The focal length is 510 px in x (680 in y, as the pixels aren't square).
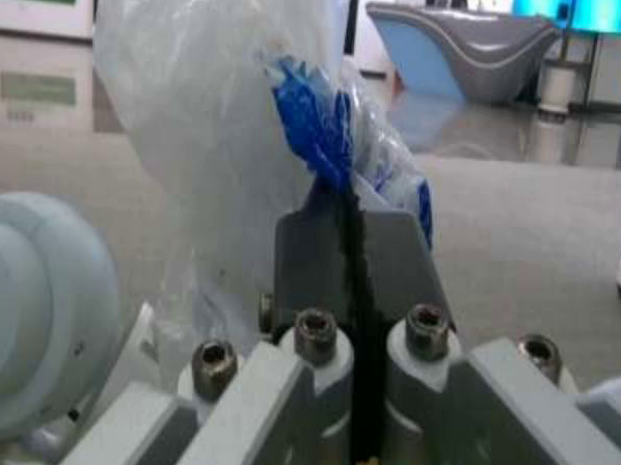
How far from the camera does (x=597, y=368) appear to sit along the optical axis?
49.78 inches

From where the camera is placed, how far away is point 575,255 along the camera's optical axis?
196.0 cm

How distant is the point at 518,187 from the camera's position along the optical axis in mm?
2847

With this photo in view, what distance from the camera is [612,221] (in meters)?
2.491

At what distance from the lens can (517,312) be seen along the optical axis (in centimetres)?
147.7

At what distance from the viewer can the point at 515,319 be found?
4.707 ft

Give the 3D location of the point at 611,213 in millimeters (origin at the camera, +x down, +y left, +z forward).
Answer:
(-76, -1526, 2609)

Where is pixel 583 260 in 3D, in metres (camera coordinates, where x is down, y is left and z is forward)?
(0.075, -1.018, 1.925)

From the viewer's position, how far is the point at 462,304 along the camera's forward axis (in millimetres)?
1463

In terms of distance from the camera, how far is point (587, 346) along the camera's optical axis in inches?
53.24
